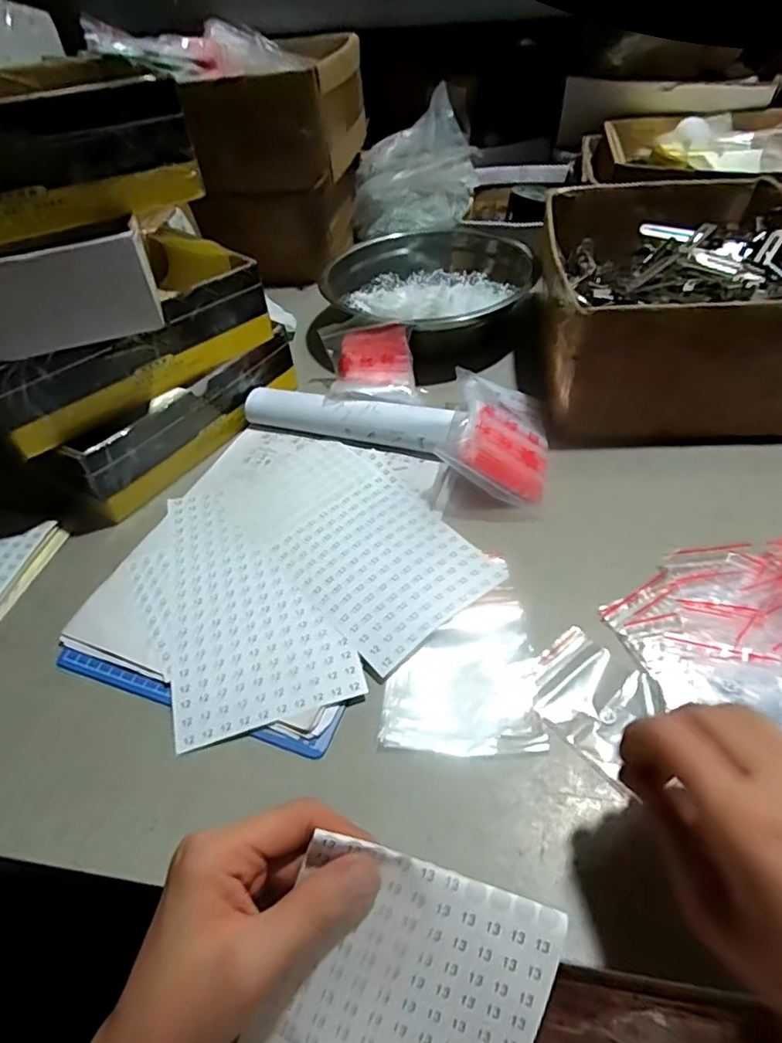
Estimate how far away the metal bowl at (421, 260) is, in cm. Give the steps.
Edges: (322, 295), (537, 269)
Real span: about 25.8 cm
Span in pixels = sqrt((537 - 322)^2 + (295 - 269)^2) = 217 px
Focal length: about 580 px
Distance from the camera = focal length * real span / span in pixels = 580 * 25.8 / 217 = 69.0 cm
